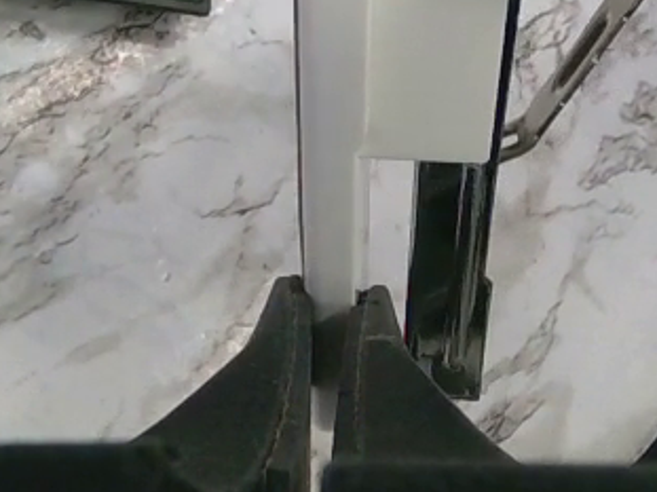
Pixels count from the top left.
[request] The black metal magazine at pixel (451, 256) — depth?
[reply] Around 13.3 cm
[request] the point at (301, 17) or the point at (594, 131) nearer to camera
[reply] The point at (301, 17)
[request] what depth is the point at (68, 237) at
[reply] Around 26.0 cm
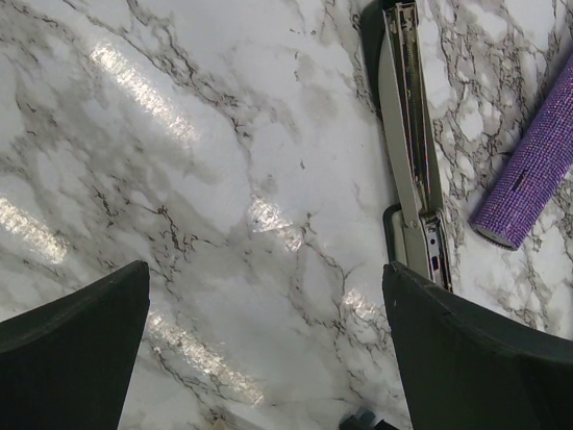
[request] The point at (524, 106) — depth?
[reply] Around 32.1 cm
[request] the marble desk at pixel (209, 173) or the point at (83, 375) nearer to camera
[reply] The point at (83, 375)
[request] what depth is the point at (199, 308) at
[reply] Around 25.1 cm
